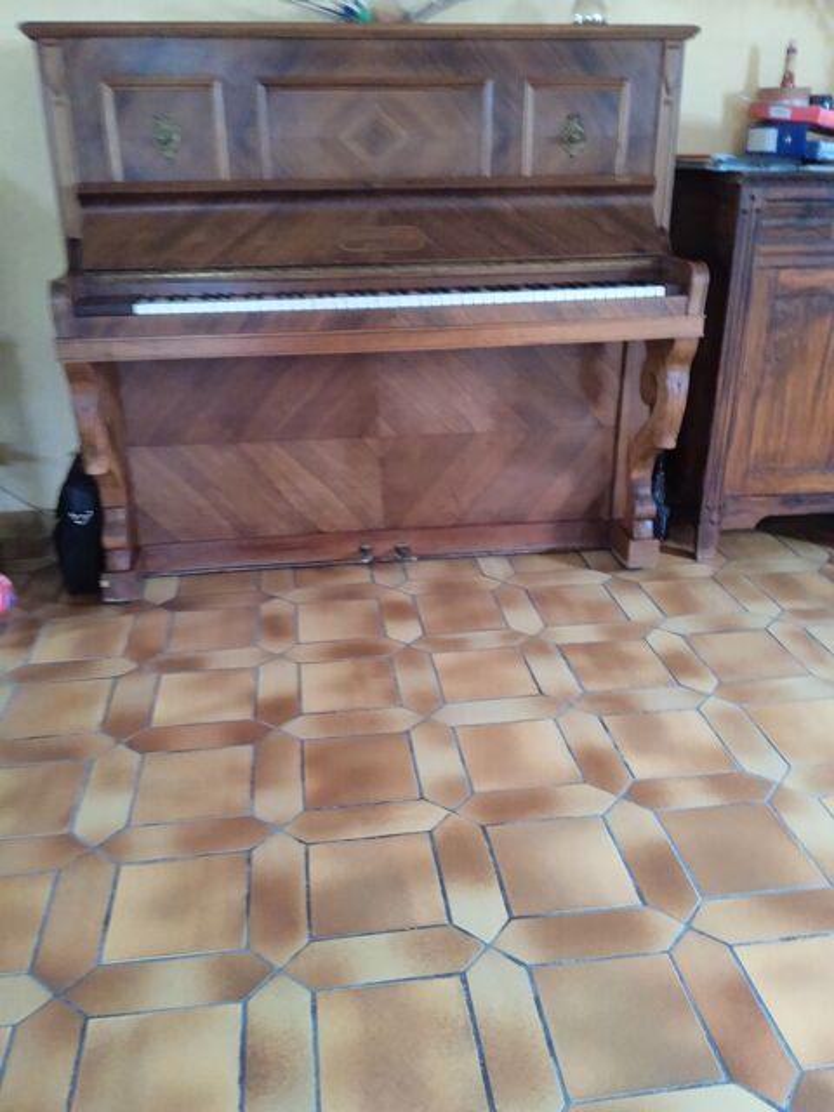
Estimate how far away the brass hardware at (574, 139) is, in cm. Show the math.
Edge pixels: (580, 116), (566, 154)
Physical size ≈ 9.7 cm
Apparent size = √((580 - 566)² + (154 - 116)²) = 40 px
Focal length ≈ 900 px
Distance = focal length × physical size / apparent size = 900 × 9.7 / 40 = 218.2 cm
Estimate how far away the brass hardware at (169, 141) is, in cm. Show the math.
Edge pixels: (167, 116), (167, 161)
Physical size ≈ 10.3 cm
Apparent size = 161 - 116 = 45 px
Distance = focal length × physical size / apparent size = 900 × 10.3 / 45 = 206.0 cm
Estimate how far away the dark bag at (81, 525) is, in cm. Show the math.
Edge pixels: (76, 453), (81, 598)
Physical size ≈ 36.6 cm
Apparent size = √((81 - 76)² + (598 - 453)²) = 145 px
Distance = focal length × physical size / apparent size = 900 × 36.6 / 145 = 227.2 cm
